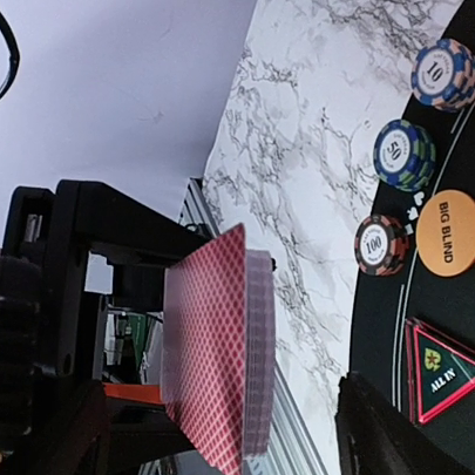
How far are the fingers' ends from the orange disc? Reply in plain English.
Straight-line range from the fingertips to the orange disc: 6.8 inches.
